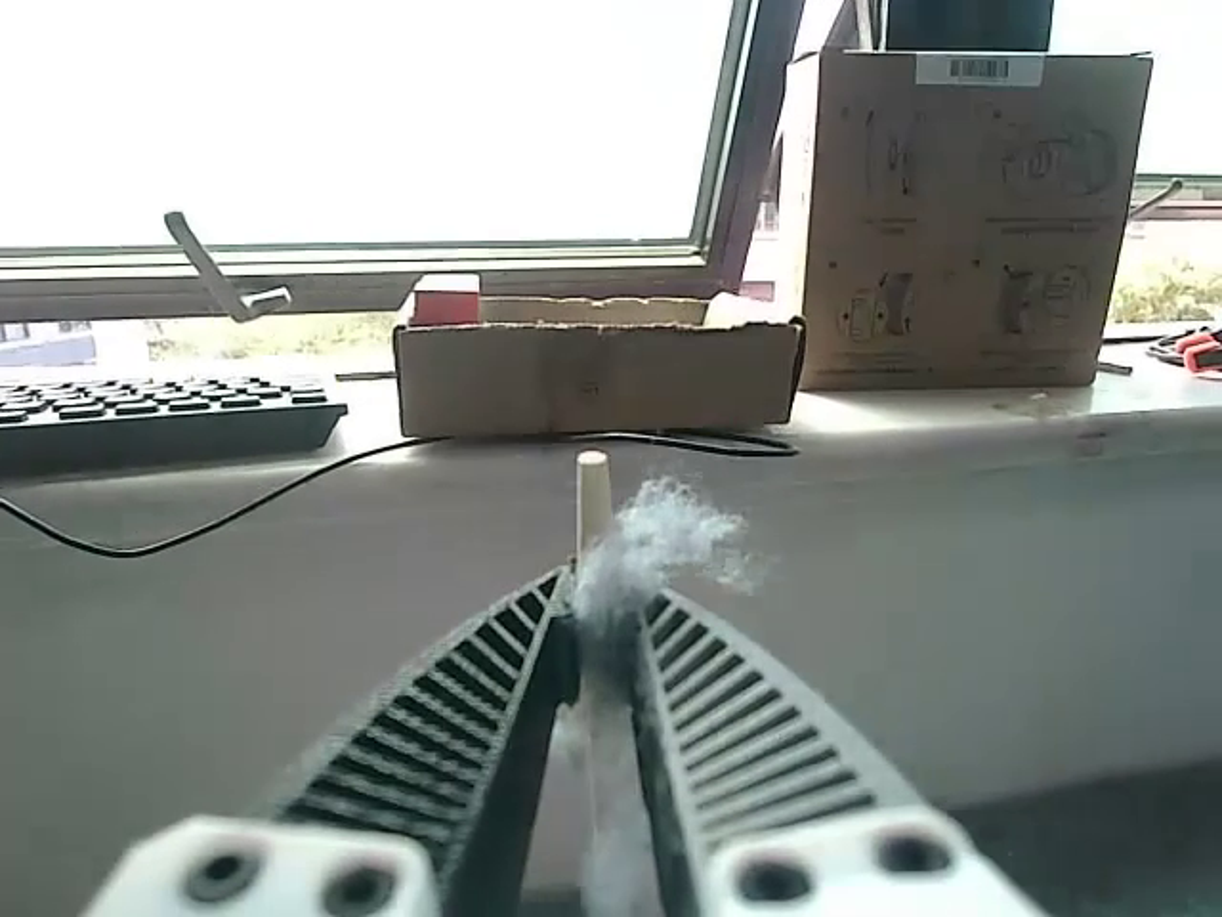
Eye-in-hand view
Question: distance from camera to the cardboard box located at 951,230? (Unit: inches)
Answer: Approximately 18.1 in

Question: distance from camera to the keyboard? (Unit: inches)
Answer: Approximately 13.3 in

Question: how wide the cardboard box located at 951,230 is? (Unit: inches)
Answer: Approximately 7.1 in

